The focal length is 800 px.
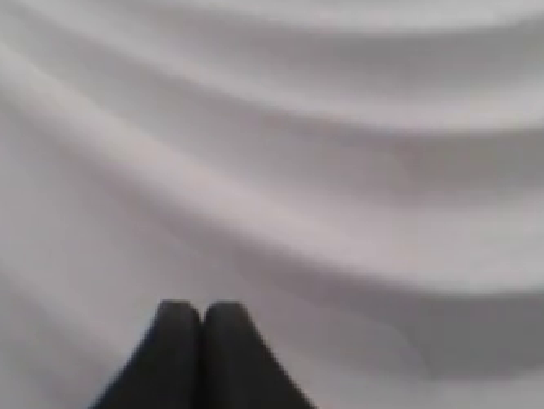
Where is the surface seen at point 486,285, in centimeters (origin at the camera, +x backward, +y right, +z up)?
(-109.2, 27.3, -10.3)

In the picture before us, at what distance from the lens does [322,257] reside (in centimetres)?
103.5

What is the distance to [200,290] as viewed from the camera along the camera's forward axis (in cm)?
101.2

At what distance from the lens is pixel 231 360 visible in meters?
0.098

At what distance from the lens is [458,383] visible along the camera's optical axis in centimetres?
114.5

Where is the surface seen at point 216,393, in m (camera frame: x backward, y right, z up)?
(-0.094, -0.006, -0.022)

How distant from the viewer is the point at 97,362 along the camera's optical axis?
3.170 ft

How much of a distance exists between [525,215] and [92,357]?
23.79 inches

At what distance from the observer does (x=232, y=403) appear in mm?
89

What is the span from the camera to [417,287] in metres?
1.073

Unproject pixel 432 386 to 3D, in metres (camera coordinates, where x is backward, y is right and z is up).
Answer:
(-1.133, 0.211, -0.243)

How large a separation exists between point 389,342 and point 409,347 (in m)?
0.029

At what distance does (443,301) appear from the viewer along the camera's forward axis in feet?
3.574

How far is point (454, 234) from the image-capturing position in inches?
43.65

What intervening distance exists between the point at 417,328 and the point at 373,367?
7.8cm
